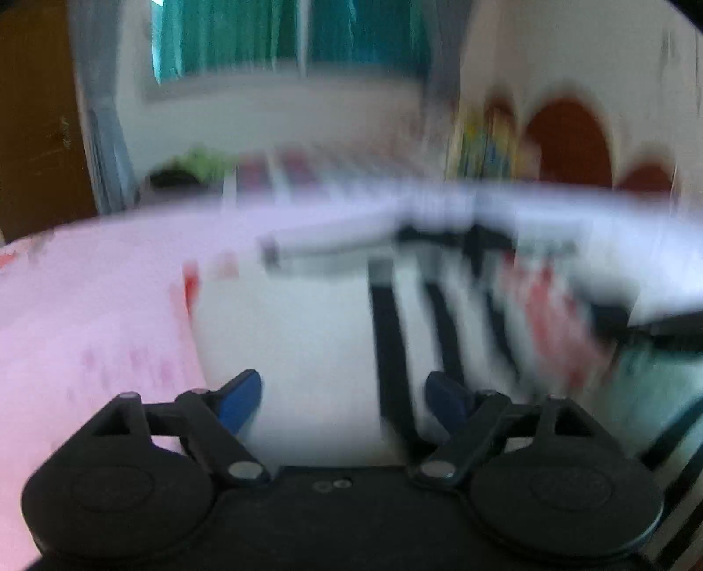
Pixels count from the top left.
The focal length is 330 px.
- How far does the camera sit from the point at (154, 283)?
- 25.3 centimetres
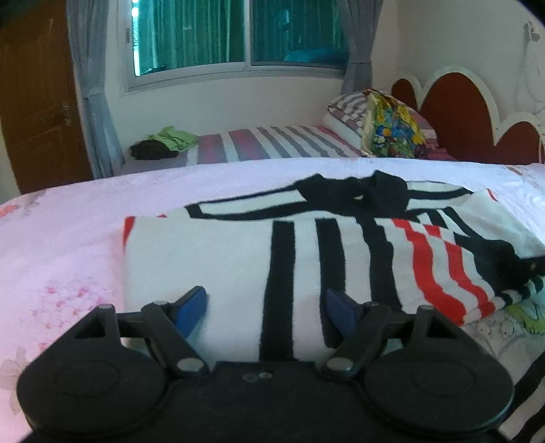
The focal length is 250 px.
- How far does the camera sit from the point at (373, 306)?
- 9.9 centimetres
